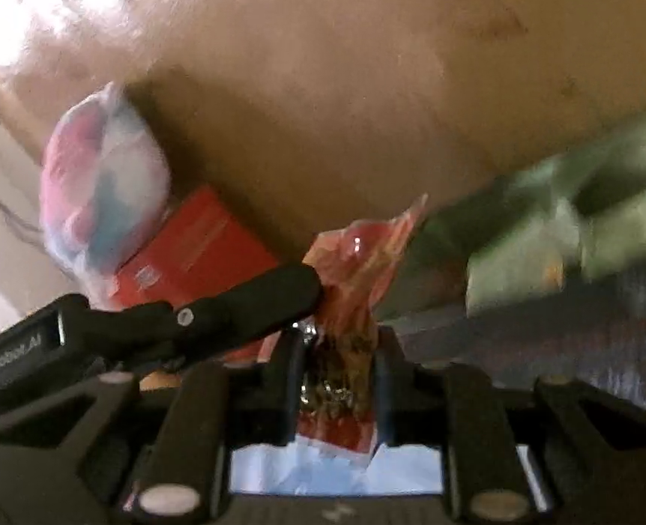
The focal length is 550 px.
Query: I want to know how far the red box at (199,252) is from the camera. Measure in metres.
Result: The range from the camera to the red box at (199,252) is 0.469 m.
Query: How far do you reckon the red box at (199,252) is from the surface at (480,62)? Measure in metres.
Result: As the crow flies, the red box at (199,252) to the surface at (480,62) is 0.281 m.
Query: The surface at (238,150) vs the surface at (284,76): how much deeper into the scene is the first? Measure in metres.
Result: Subtracting the depth of the surface at (284,76) from that of the surface at (238,150) gives 0.084 m.
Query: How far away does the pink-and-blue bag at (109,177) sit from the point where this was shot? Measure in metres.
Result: The pink-and-blue bag at (109,177) is at a depth of 0.432 m.
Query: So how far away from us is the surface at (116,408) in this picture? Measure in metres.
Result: The estimated depth of the surface at (116,408) from the camera is 0.079 m.
